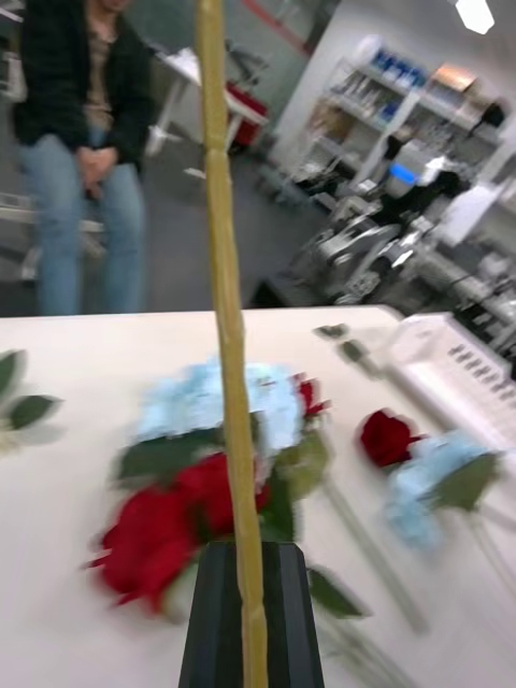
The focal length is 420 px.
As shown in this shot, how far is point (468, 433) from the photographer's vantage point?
0.770m

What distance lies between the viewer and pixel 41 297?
152.4 cm

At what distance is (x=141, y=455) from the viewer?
385 millimetres

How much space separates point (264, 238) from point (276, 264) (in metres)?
0.529

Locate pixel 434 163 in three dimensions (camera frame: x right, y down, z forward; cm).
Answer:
(89.8, -90.6, 209.7)

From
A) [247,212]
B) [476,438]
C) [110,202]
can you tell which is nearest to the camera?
[476,438]

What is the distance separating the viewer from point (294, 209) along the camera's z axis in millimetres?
5302

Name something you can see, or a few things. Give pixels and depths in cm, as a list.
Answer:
- red flowers (161, 528): 29.2 cm

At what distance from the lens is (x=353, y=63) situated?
18.614 feet

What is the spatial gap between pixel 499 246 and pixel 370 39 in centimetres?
321.3

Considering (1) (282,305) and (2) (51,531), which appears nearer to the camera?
(2) (51,531)

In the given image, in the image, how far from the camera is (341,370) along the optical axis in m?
0.785

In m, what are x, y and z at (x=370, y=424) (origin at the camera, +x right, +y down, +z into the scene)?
(0.164, 0.114, 0.603)

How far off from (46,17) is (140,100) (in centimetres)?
40.1

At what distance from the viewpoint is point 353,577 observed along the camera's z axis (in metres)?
0.425

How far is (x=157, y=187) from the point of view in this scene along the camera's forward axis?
354.9 centimetres

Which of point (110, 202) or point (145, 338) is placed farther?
point (110, 202)

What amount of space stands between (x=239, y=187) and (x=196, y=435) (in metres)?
4.812
